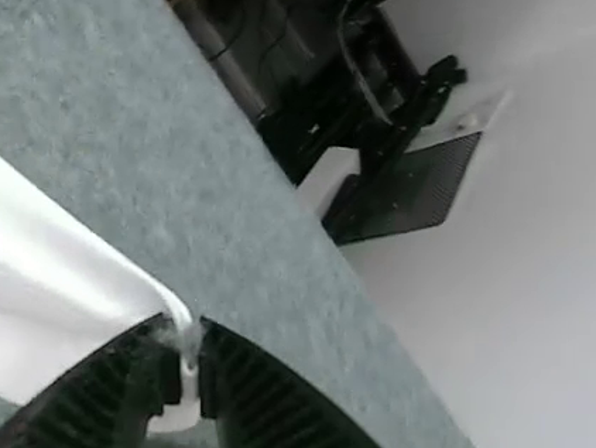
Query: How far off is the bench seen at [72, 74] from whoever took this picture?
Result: 359 mm.
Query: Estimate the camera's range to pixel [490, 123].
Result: 1086 mm.
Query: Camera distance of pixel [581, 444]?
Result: 650 mm.
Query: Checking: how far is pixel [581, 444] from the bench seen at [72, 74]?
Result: 580 mm.
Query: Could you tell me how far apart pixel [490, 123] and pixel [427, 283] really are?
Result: 322 mm.
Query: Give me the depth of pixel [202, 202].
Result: 399 mm.
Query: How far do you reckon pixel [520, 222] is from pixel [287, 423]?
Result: 855 mm.
